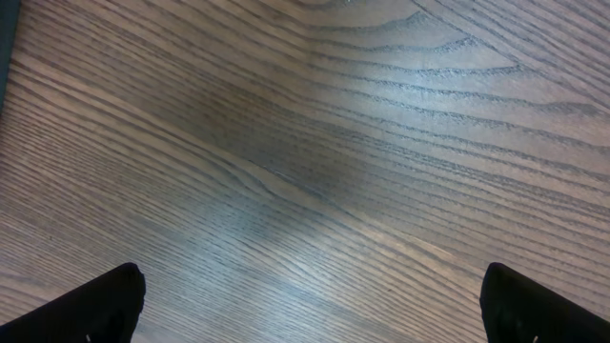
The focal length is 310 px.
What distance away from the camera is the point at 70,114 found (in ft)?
0.641

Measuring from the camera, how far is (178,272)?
22.6cm

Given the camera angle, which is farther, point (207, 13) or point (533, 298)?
point (207, 13)

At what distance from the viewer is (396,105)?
184 millimetres

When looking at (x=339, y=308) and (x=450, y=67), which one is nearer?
(x=450, y=67)

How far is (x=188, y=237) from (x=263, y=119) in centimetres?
10.0

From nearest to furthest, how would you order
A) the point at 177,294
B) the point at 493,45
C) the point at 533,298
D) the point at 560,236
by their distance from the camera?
1. the point at 533,298
2. the point at 493,45
3. the point at 560,236
4. the point at 177,294

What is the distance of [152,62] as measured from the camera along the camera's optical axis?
7.24 inches

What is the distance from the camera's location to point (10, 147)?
8.02 inches

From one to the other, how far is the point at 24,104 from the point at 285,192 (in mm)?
175

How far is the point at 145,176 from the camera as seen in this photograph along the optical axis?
8.07 inches

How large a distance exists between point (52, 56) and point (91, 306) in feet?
0.613

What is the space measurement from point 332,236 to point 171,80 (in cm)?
14.2

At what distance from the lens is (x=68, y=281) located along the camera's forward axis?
234 mm

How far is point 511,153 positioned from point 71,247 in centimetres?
30.8

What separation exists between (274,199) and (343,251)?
0.060m

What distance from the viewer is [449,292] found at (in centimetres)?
21.8

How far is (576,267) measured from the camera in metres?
0.207

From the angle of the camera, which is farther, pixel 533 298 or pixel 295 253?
pixel 295 253

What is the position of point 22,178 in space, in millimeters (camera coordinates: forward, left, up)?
(210, 195, -4)

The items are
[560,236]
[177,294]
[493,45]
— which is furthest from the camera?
[177,294]

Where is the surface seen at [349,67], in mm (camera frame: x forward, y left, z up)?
(179, -25, 61)

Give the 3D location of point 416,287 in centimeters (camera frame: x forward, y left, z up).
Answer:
(21.8, -7.7, -8.1)
